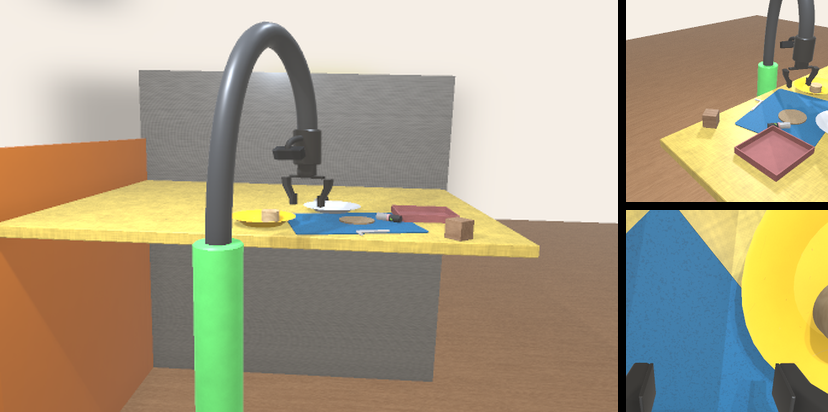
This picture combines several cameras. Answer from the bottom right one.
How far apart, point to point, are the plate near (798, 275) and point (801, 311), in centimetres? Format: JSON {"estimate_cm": 2.5}
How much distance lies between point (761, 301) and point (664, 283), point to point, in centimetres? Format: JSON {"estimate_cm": 6.3}
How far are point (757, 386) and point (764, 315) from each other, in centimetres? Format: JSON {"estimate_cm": 6.6}
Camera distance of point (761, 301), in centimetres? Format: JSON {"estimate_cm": 15.4}
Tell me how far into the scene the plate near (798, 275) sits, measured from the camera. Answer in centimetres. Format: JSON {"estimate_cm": 16.0}
